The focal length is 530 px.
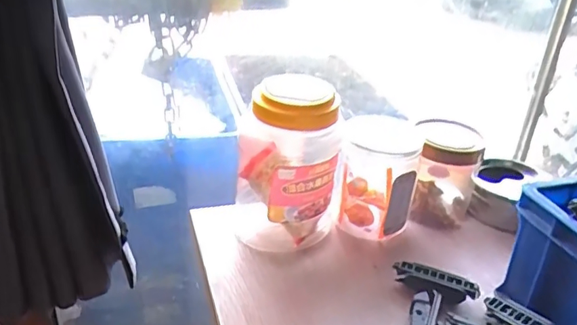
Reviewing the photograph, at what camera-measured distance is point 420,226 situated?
58.9 centimetres

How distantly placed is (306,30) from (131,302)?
0.678 m

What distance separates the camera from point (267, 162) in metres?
0.546

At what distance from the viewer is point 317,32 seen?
3.278 feet

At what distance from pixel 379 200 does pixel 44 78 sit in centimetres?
37.0

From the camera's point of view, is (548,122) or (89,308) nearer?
(89,308)

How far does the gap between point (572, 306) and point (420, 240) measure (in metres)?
0.177

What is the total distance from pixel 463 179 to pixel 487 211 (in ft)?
0.157

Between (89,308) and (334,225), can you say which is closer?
(334,225)

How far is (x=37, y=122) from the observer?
58.8 centimetres

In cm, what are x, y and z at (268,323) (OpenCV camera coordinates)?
(-1.8, 14.3, 46.6)

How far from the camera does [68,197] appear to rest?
627 millimetres

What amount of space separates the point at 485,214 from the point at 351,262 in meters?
0.186

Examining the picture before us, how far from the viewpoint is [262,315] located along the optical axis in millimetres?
471

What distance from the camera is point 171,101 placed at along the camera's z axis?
2.910 ft

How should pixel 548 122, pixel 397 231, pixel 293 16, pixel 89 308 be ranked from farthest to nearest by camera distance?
pixel 548 122, pixel 89 308, pixel 293 16, pixel 397 231

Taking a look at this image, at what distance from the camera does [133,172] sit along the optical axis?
32.63 inches

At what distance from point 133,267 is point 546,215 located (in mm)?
434

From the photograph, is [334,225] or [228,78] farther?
[228,78]

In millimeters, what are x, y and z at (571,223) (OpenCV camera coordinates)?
(221, 48, 410)

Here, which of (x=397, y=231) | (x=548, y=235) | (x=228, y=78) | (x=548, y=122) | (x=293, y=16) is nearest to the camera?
(x=548, y=235)

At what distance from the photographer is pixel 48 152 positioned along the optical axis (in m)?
0.597

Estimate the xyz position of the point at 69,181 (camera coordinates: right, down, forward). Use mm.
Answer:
(-257, 23, 618)
